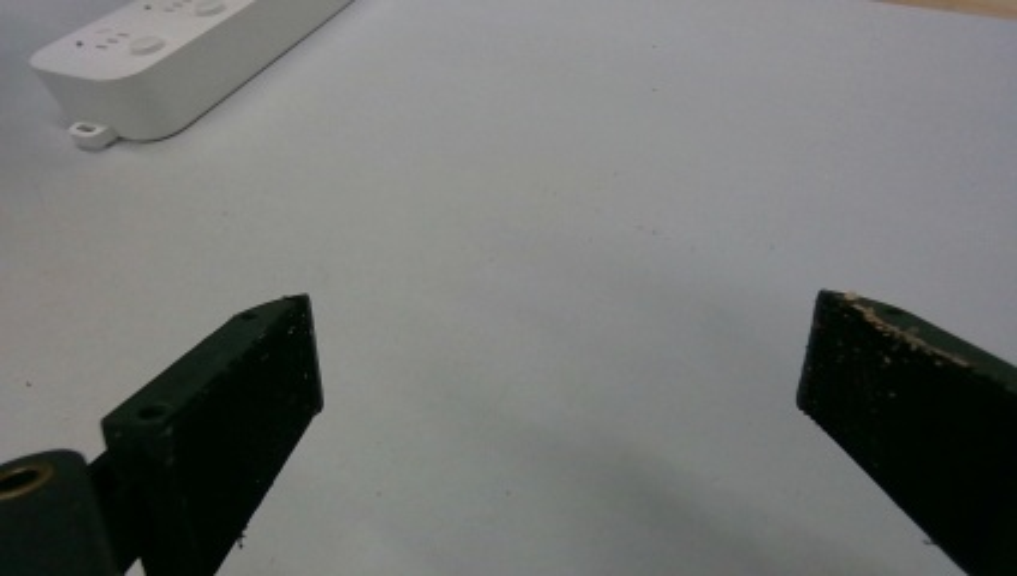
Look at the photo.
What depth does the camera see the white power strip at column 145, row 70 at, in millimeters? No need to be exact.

The white power strip at column 145, row 70 appears at a camera distance of 223 millimetres.

